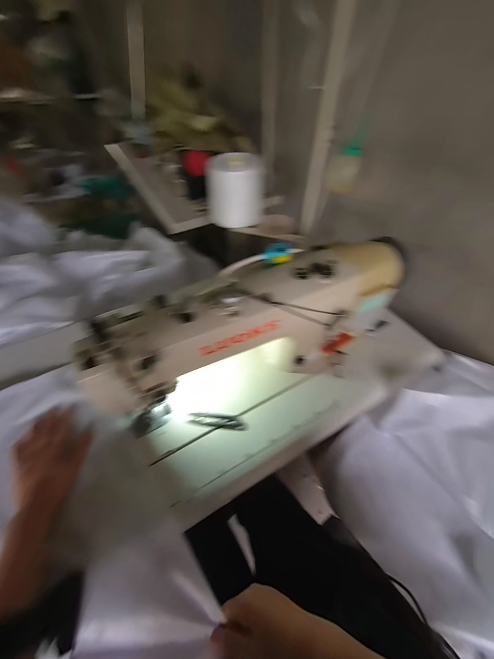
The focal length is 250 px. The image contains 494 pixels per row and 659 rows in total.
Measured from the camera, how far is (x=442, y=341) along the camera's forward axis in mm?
708

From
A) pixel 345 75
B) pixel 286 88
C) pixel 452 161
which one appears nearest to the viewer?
pixel 345 75

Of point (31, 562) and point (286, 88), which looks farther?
point (286, 88)

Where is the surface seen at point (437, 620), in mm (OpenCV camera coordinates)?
(362, 552, 469)

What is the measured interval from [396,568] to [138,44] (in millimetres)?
2596

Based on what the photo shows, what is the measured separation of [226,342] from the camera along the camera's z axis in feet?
1.188

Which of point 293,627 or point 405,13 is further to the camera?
point 405,13

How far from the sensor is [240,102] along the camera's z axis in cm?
107.3

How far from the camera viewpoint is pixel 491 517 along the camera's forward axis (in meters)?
0.490

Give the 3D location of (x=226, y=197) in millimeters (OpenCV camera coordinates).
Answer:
(-61, -387, 725)

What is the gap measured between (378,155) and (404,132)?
7.5cm

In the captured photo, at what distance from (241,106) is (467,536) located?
1.580m

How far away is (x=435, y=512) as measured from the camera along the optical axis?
21.17 inches

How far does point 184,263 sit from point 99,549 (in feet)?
2.684

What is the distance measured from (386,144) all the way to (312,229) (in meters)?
0.360

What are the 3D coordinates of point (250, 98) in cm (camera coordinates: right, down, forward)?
(1.4, -98.8, 105.5)

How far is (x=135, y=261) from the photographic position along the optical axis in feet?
3.054

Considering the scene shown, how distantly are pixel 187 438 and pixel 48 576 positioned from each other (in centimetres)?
23.2

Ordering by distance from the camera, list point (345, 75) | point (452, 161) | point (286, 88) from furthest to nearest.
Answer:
point (286, 88), point (452, 161), point (345, 75)

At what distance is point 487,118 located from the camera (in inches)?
24.13

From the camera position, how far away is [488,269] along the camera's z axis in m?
0.628

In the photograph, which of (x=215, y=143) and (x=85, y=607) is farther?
(x=215, y=143)

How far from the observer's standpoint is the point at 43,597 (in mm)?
308
